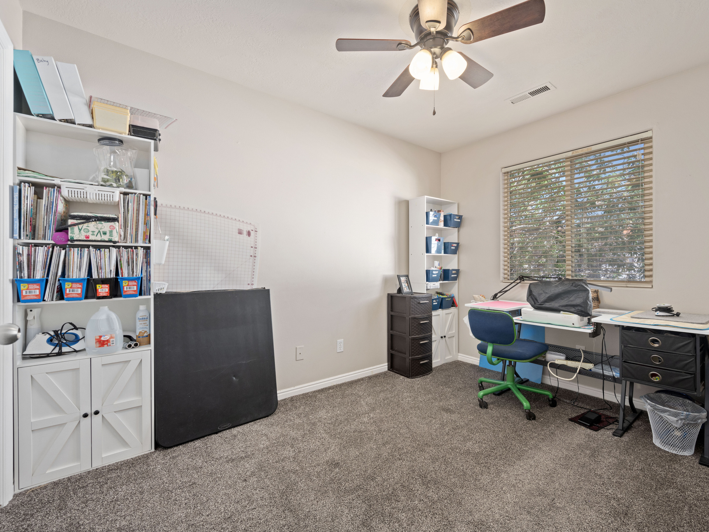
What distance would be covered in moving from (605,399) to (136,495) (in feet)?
11.1

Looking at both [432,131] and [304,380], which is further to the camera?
[432,131]

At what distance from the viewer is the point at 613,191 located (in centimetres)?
280

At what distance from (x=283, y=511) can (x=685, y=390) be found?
234cm

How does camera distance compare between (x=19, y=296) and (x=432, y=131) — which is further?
(x=432, y=131)

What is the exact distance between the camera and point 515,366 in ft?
10.7

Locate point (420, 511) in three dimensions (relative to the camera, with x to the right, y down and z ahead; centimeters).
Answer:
(32, 115, 158)

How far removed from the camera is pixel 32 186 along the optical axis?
1870mm

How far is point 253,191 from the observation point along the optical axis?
9.22 feet

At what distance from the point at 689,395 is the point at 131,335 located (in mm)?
3793

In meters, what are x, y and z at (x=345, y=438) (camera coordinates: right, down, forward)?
(-0.05, 1.14, 2.24)

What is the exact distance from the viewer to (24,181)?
6.01 feet

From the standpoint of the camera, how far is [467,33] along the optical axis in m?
1.70

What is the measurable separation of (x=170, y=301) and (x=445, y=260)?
2954 millimetres

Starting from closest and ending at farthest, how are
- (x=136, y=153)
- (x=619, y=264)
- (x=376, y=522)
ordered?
(x=376, y=522)
(x=136, y=153)
(x=619, y=264)

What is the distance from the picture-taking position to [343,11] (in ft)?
6.42

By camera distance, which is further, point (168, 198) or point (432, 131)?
point (432, 131)

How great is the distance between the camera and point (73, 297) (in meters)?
1.90

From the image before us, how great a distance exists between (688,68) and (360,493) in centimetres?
363

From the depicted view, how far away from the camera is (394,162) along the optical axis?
3.79 meters

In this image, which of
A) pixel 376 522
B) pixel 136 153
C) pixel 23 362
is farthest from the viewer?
pixel 136 153

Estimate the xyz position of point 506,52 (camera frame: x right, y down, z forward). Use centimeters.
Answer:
(103, -144, 224)

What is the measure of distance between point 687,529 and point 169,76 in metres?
3.87
